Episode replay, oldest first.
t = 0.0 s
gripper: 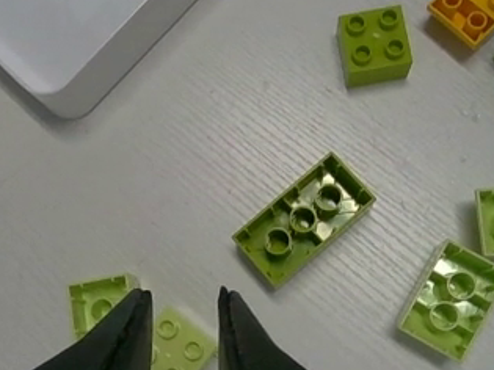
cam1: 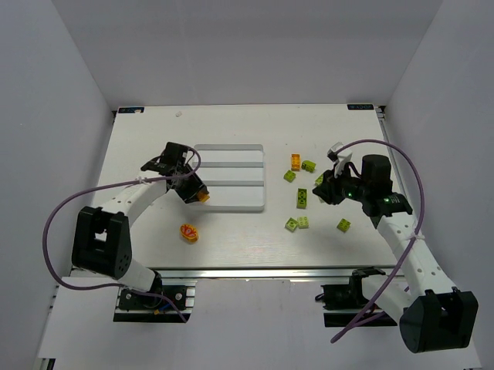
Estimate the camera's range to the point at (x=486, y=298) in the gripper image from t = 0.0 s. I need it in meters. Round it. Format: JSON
{"value_m": 0.28}
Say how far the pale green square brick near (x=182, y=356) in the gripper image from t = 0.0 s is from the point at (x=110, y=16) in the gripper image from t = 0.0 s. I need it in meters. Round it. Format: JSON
{"value_m": 0.19}
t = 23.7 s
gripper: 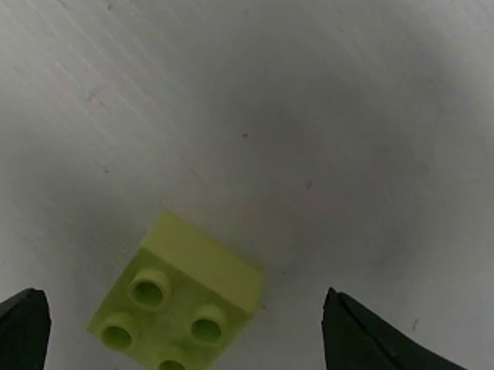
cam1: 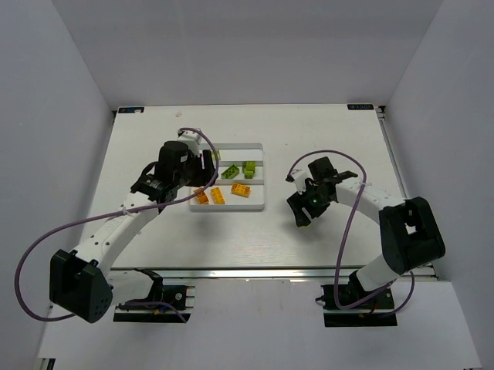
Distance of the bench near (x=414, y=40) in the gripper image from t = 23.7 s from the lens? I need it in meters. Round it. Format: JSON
{"value_m": 0.13}
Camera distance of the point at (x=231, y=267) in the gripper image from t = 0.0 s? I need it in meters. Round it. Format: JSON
{"value_m": 0.31}
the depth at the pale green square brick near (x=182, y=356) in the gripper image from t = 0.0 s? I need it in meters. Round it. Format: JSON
{"value_m": 0.28}
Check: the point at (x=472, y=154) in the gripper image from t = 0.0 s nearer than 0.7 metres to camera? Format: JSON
{"value": true}
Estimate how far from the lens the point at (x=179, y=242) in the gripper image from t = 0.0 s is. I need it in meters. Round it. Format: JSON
{"value_m": 0.32}
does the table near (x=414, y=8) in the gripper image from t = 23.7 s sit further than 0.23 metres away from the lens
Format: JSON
{"value": false}
